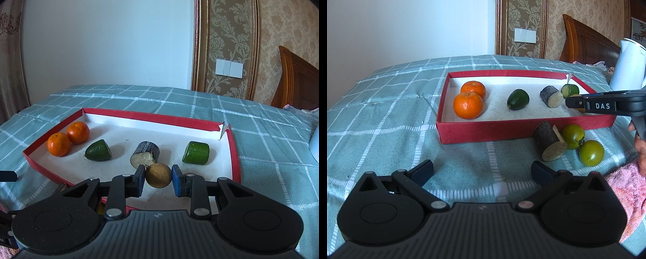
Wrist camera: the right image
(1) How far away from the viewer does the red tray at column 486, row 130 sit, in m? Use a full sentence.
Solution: The camera sees the red tray at column 486, row 130 at a depth of 0.172 meters.
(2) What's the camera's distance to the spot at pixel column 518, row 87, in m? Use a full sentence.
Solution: The distance from the camera to the spot at pixel column 518, row 87 is 0.315 meters.
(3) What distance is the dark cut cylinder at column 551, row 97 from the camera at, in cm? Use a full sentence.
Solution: From the viewpoint of this photo, the dark cut cylinder at column 551, row 97 is 23.7 centimeters away.
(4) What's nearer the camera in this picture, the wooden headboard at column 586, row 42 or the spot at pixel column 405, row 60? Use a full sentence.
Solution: Looking at the wooden headboard at column 586, row 42 and the spot at pixel column 405, row 60, the camera sits closer to the spot at pixel column 405, row 60.
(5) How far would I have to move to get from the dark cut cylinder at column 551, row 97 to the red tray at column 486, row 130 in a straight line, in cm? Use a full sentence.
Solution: The distance of the dark cut cylinder at column 551, row 97 from the red tray at column 486, row 130 is about 14.4 centimeters.
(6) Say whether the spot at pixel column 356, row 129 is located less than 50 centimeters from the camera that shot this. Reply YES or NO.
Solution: YES.
